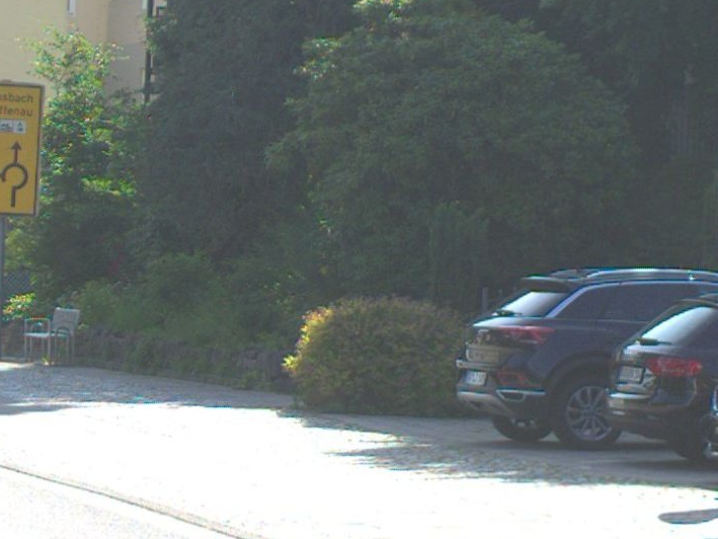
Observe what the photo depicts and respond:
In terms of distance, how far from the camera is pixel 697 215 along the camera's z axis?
41.2 m

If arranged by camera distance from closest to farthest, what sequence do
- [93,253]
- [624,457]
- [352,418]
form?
[624,457] → [352,418] → [93,253]

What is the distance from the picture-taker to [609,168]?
40275mm

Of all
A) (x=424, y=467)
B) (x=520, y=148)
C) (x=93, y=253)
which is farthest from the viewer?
(x=93, y=253)

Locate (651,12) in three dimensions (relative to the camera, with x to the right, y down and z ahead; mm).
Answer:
(3452, -3013, 41317)

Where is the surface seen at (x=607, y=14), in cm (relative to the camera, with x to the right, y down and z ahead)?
(299, -305, 4222)

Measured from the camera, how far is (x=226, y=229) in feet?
166

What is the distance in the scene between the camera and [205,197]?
51.2m

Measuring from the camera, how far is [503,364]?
1200 inches

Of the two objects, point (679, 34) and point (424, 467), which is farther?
point (679, 34)

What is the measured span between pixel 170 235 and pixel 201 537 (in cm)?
3260

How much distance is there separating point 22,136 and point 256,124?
8083mm

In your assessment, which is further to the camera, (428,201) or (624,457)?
(428,201)

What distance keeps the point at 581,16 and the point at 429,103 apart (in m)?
6.40

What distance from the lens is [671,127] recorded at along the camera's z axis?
44051 millimetres

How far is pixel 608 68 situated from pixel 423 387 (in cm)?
692

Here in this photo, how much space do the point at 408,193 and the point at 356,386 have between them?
5.77 m

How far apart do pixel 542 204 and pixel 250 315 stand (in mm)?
5850

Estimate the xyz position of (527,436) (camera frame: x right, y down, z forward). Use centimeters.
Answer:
(153, 150, 3178)

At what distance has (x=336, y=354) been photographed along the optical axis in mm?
35468

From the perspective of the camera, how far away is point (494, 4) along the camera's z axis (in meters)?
43.1

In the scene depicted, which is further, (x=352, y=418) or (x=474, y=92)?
(x=474, y=92)

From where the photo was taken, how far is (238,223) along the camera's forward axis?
4747 cm
